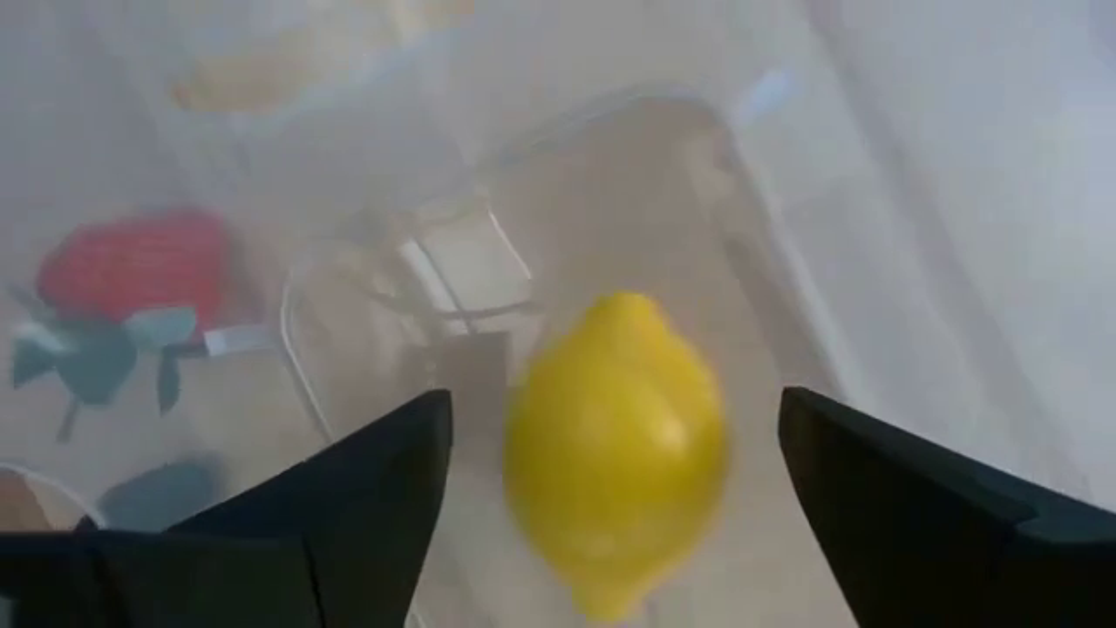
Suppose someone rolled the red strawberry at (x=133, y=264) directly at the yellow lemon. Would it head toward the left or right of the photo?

right

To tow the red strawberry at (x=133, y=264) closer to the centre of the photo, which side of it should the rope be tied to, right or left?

right

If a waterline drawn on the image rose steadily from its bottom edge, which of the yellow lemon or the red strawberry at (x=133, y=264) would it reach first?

the yellow lemon

